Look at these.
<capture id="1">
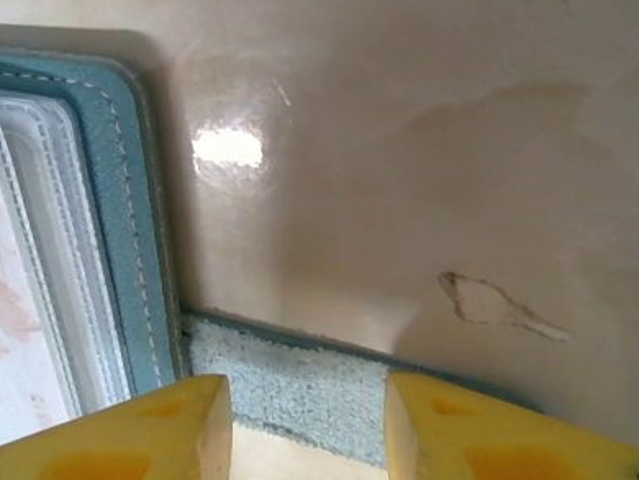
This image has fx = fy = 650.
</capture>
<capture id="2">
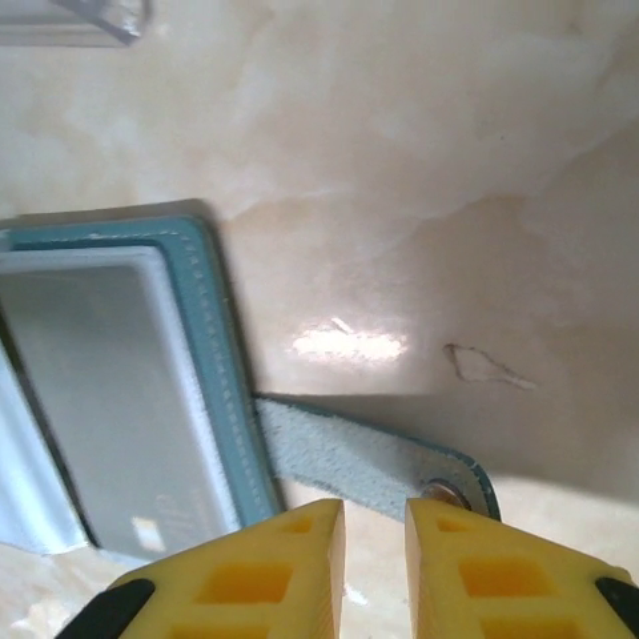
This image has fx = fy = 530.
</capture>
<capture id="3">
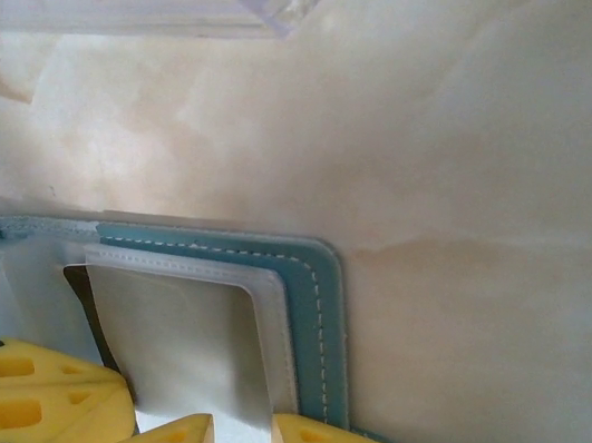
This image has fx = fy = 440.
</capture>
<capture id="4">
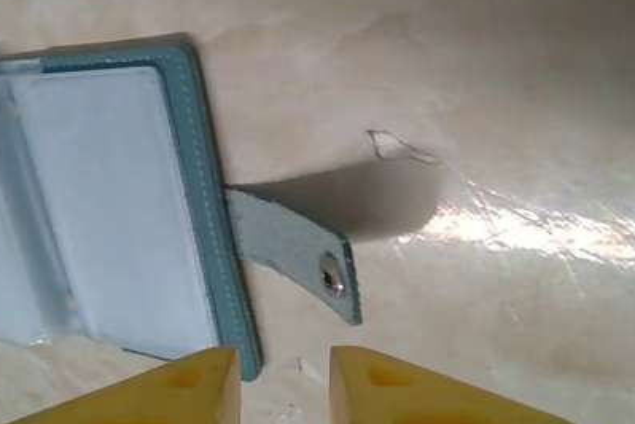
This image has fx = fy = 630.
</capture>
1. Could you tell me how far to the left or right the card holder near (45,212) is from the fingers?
7.9 cm left
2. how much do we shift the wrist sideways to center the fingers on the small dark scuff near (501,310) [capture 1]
2.4 cm right
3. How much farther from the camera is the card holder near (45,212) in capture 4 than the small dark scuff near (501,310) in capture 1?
12.6 cm
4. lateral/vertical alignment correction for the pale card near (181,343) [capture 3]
1.4 cm left, then 1.5 cm up
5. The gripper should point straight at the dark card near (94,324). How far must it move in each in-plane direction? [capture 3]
4.0 cm left, then 0.7 cm up
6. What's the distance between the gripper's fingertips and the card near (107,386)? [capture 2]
7.1 cm
